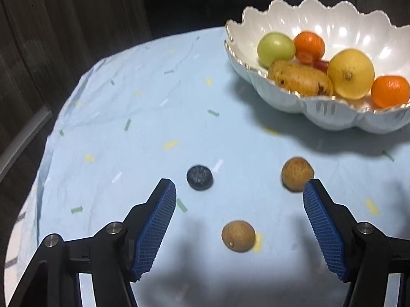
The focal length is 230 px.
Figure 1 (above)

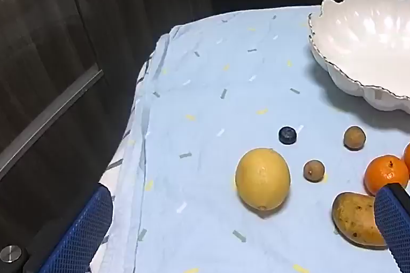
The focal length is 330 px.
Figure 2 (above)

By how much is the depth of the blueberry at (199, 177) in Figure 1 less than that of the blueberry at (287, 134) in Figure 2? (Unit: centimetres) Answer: 19.8 centimetres
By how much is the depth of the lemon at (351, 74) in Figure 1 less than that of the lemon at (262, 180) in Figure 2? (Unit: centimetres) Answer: 9.2 centimetres
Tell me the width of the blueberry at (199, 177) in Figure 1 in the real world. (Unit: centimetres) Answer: 2.0 centimetres
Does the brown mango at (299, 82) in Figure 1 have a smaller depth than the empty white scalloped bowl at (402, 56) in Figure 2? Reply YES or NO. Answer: YES
